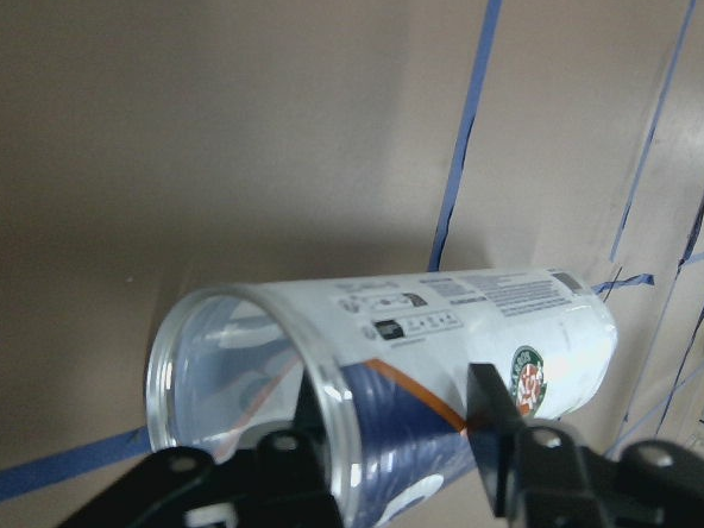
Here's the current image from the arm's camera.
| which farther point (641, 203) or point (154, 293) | point (641, 203) |
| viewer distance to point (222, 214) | 17 cm |
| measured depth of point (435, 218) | 24 cm |
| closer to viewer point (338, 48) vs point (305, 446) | point (305, 446) |
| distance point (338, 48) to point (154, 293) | 9 cm |
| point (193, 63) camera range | 14 cm |
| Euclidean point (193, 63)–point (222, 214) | 4 cm |
